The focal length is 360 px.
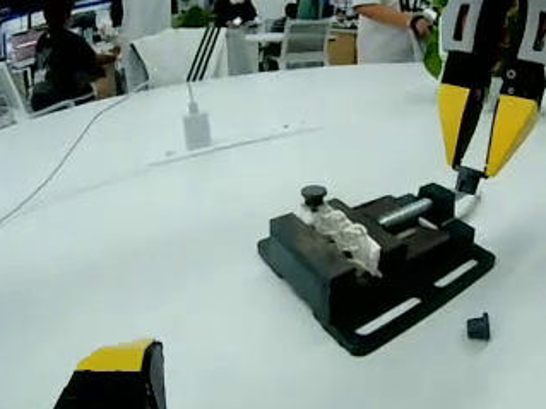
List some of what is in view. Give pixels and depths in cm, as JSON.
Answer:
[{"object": "vise", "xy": [368, 259], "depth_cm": 22.0}]

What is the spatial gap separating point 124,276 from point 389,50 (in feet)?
5.230

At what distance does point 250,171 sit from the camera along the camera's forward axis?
446 millimetres

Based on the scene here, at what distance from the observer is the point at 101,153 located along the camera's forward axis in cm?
54.9

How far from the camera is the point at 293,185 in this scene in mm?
402

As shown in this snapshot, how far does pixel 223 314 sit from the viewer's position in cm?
24.1

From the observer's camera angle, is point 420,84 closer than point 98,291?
No

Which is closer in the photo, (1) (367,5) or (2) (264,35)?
(1) (367,5)

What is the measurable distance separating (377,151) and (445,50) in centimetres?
30.5

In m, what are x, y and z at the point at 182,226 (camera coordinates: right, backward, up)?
(-0.088, -0.342, -0.021)

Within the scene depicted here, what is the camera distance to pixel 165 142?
0.566 meters

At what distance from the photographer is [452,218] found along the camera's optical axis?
0.275 m

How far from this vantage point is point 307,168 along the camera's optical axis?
17.50 inches

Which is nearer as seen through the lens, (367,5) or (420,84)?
(420,84)

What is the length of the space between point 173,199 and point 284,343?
0.762 feet

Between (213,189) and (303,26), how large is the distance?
117.73 inches

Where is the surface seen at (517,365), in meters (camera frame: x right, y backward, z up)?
(0.141, -0.166, -0.102)

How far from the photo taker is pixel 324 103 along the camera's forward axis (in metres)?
0.737
